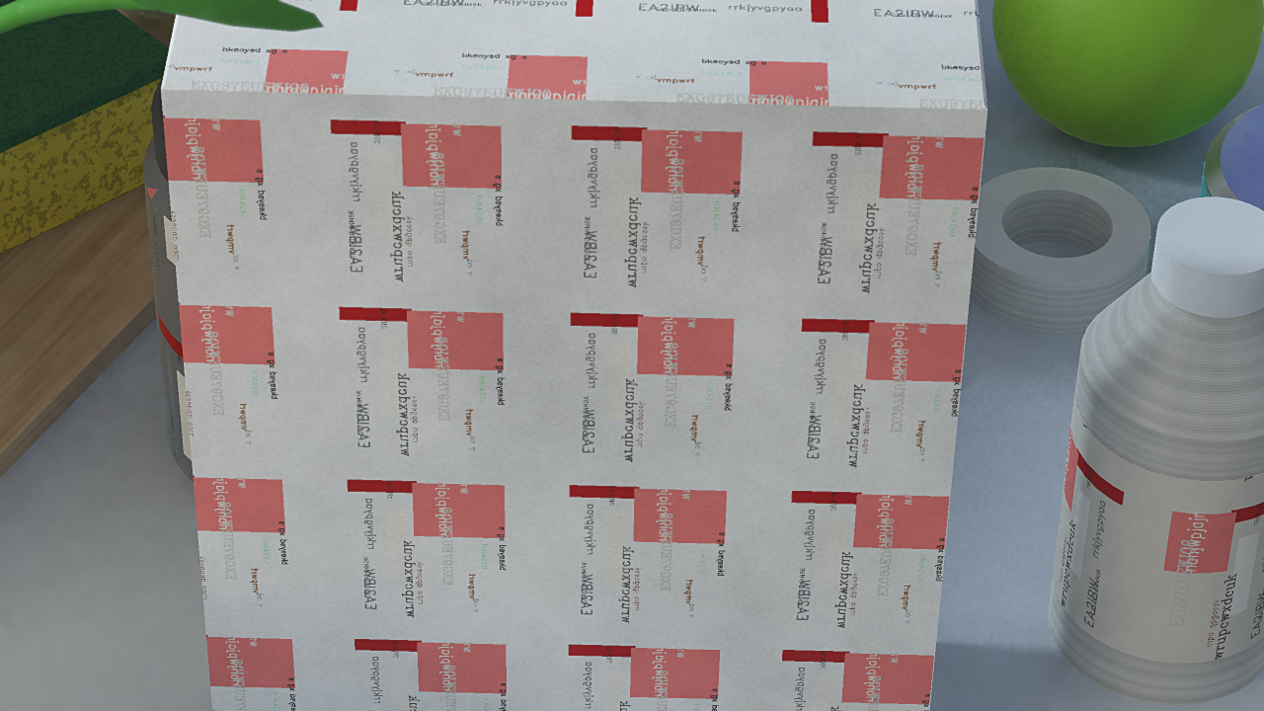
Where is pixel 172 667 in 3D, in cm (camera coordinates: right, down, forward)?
(-11.7, 7.9, 92.7)

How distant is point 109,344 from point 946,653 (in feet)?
0.828

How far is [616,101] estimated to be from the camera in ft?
2.486

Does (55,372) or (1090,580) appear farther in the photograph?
(55,372)

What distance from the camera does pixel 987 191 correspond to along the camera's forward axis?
1055 millimetres

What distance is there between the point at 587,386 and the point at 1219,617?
19.2 centimetres

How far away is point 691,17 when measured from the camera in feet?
2.559

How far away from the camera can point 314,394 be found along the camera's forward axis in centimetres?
81.1

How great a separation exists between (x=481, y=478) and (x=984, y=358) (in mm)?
242

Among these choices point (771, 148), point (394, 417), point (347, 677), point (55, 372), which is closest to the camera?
point (771, 148)

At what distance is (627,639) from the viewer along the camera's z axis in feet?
2.815

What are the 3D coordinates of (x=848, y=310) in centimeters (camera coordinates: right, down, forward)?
(4.7, -1.0, 79.2)

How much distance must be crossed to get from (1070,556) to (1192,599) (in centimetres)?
3.4

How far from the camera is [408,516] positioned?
83.4 cm

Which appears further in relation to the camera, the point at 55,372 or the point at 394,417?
the point at 55,372

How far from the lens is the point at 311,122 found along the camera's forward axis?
0.763 m

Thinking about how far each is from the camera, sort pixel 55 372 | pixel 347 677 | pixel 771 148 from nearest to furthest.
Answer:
pixel 771 148 < pixel 347 677 < pixel 55 372

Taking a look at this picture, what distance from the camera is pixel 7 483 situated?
98.0 centimetres

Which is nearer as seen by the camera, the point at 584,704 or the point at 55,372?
the point at 584,704

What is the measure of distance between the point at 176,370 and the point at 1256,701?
29.2 centimetres

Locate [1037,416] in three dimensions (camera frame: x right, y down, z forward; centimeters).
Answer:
(11.2, 1.7, 100.8)

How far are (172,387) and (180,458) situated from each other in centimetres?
2.4

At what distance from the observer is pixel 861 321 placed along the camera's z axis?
0.794m
